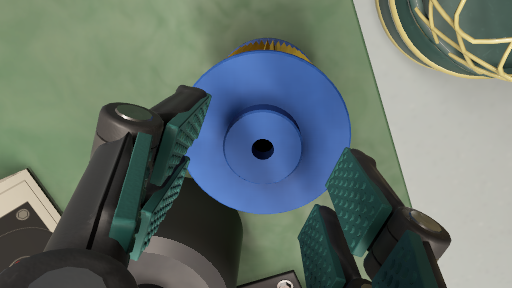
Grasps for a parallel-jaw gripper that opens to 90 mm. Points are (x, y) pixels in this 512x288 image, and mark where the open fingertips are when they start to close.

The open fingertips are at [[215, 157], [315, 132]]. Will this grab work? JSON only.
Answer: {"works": true}

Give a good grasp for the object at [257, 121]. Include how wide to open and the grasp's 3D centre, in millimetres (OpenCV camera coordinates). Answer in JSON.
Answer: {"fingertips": [[205, 138], [323, 146]], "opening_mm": 62, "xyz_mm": [4, -1, 168]}

